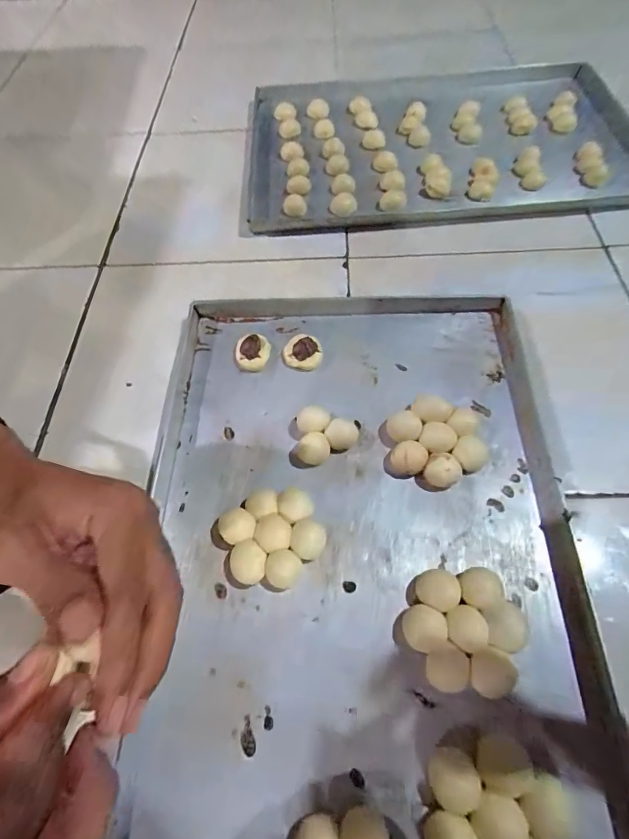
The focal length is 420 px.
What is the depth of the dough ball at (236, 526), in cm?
45.7
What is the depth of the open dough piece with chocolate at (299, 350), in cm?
56.8
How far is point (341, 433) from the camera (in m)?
0.50
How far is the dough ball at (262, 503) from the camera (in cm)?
46.8
